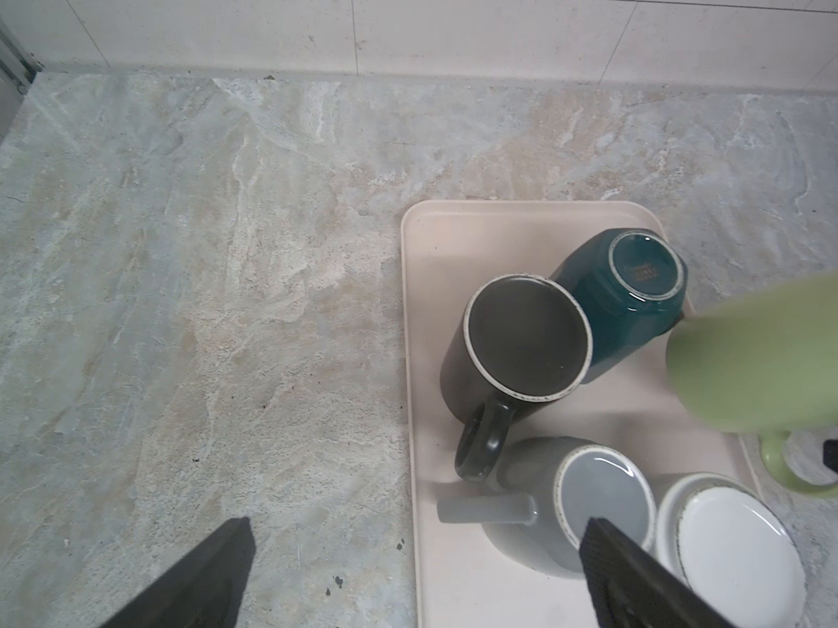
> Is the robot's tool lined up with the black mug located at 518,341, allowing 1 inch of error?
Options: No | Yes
No
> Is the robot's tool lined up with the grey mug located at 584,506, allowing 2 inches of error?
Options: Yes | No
No
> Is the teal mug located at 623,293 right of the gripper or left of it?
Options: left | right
right
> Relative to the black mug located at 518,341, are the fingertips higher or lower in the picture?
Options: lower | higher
lower
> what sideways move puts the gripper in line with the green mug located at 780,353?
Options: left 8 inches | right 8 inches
right 8 inches
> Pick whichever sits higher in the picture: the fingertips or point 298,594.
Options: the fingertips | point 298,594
the fingertips
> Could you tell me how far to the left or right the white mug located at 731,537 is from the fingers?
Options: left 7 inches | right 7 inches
right 7 inches
